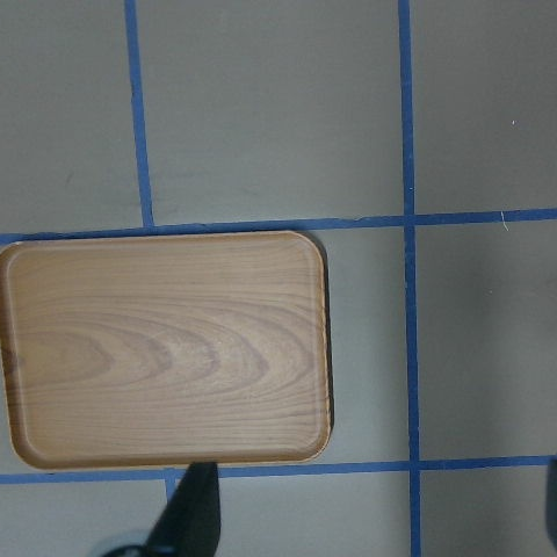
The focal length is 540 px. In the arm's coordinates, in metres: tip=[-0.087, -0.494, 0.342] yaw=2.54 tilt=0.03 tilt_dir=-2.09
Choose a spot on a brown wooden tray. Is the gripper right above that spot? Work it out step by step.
Brown wooden tray: pixel (165, 351)
Spot straight below the gripper: (354, 312)
Offset right in the image ≈ -0.182 m
Offset up in the image ≈ -0.034 m
Image right, in the arm's axes = (cos(yaw), sin(yaw)) = (cos(2.54), sin(2.54)) = (-0.824, 0.566)
Image up, in the arm's axes = (-sin(yaw), cos(yaw)) = (-0.566, -0.824)
Move = offset right × image right + offset up × image up = -0.182 × (-0.824, 0.566) + (-0.034) × (-0.566, -0.824) = (0.169, -0.075) m
New position = tip + move = (-0.087, -0.494) + (0.169, -0.075) = (0.082, -0.569) m
Length of the move = √(0.169² + (-0.075)²) = 0.185 m
Lined up (within 0.02 m)? 0.185 ≥ 0.02, so no
